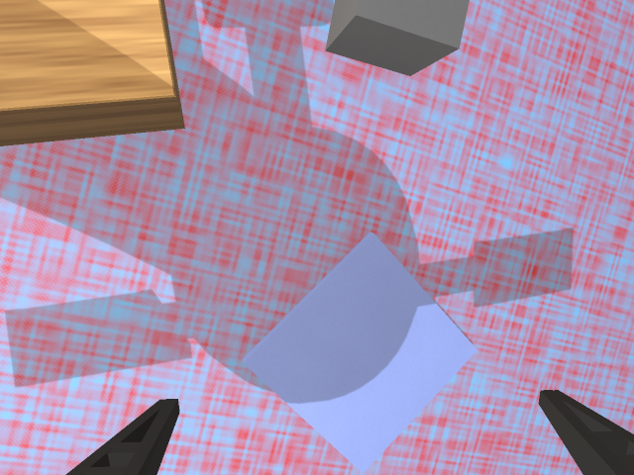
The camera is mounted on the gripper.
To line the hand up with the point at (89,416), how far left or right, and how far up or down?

8.1 cm left, then 1.5 cm down

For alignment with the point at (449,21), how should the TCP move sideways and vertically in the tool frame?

2.4 cm right, then 9.8 cm up

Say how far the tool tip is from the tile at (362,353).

3.3 cm

